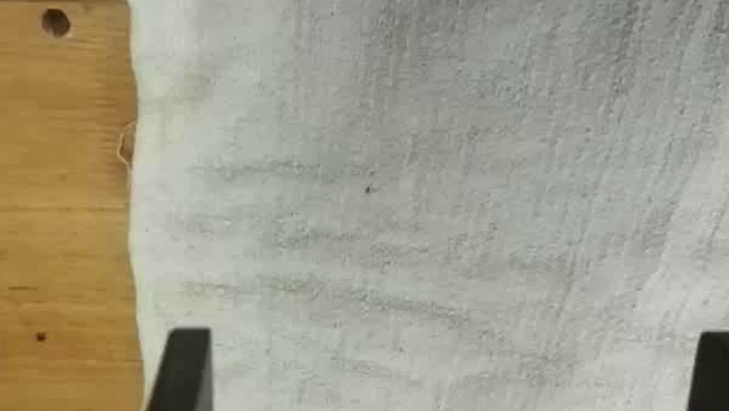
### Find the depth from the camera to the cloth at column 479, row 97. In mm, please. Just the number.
298

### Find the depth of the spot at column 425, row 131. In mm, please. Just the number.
304

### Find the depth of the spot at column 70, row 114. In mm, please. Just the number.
305

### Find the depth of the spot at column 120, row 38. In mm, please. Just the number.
292

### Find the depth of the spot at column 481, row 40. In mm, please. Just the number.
287

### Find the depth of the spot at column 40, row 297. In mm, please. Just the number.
346

